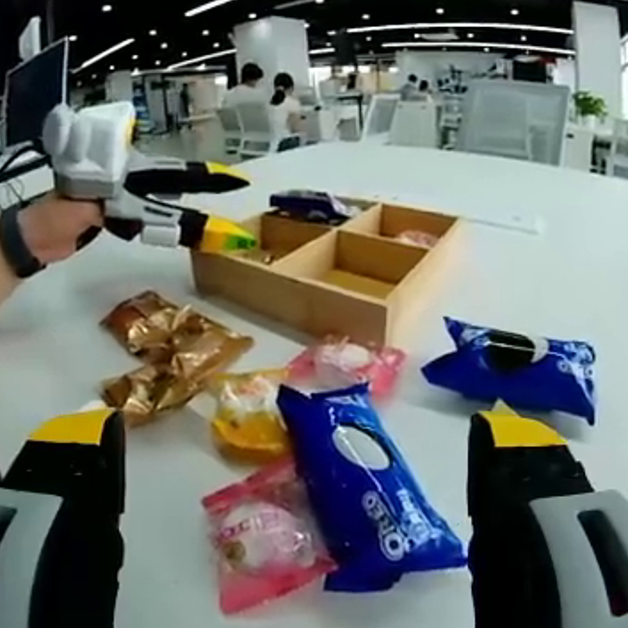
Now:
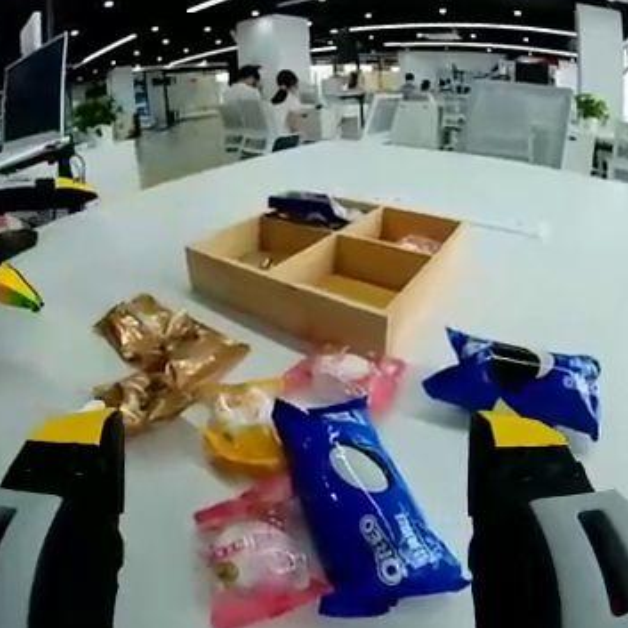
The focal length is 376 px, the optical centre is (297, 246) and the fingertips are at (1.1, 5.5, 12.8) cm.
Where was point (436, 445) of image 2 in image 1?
[436, 430]
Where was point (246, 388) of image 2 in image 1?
[251, 377]
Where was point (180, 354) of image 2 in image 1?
[186, 347]
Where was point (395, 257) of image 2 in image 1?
[394, 251]
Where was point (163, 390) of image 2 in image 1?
[170, 380]
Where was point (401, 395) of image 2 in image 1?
[401, 382]
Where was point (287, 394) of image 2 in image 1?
[290, 380]
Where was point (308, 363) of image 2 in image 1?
[310, 354]
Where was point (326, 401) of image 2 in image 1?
[328, 386]
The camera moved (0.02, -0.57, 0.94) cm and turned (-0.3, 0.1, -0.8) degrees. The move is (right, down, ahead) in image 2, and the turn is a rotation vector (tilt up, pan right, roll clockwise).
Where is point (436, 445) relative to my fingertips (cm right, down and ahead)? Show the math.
Same point in image 1: (436, 430)
Lens distortion: too large to triangulate
Depth by eye ≈ 17.7 cm
Right of the camera ≈ 7.7 cm
Down from the camera ≈ 11.1 cm
Offset = (right, down, depth) − fingertips = (7.7, 11.1, 17.7) − (1.1, 5.5, 12.8) = (6.6, 5.6, 4.9) cm
Between the fingers? no
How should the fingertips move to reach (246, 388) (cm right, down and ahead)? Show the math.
Same point in image 1: (251, 377)
Lens distortion: too large to triangulate
Depth by eye ≈ 20.6 cm
Right of the camera ≈ -3.0 cm
Down from the camera ≈ 8.3 cm
Offset = (right, down, depth) − fingertips = (-3.0, 8.3, 20.6) − (1.1, 5.5, 12.8) = (-4.1, 2.8, 7.8) cm
Between the fingers? no
